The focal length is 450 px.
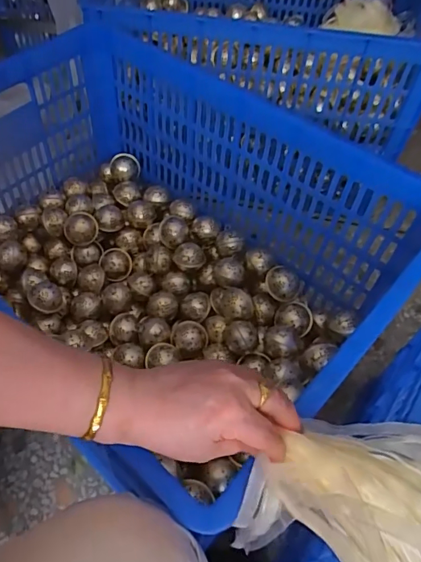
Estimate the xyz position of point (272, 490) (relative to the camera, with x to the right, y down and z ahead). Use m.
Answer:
(0.044, 0.154, 0.345)

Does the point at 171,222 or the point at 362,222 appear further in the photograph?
the point at 171,222

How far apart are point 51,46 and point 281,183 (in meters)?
0.452

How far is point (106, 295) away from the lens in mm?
800

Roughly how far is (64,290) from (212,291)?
27.4 centimetres

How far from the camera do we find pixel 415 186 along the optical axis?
55.8cm

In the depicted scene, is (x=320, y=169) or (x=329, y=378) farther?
(x=320, y=169)

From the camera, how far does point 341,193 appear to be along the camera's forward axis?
2.087 feet

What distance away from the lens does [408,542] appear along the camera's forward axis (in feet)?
1.093

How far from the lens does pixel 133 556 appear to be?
0.953ft

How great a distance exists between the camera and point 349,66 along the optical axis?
0.818m

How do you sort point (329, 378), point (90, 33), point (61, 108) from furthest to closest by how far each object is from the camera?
point (61, 108) → point (90, 33) → point (329, 378)

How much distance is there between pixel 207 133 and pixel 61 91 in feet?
0.944

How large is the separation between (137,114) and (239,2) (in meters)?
0.521

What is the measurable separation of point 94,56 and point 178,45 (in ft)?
0.640

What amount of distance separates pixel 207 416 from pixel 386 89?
75.1 cm

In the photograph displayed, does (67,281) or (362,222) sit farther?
(67,281)

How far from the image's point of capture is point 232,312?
0.753 m

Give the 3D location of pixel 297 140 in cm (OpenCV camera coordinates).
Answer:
(11.3, -18.8, 61.8)

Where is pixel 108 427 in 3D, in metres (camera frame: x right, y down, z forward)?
(-0.071, 0.099, 0.305)

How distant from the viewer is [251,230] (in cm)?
83.1

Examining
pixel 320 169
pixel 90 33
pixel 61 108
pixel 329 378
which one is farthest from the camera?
pixel 61 108

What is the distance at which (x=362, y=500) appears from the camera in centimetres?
33.1
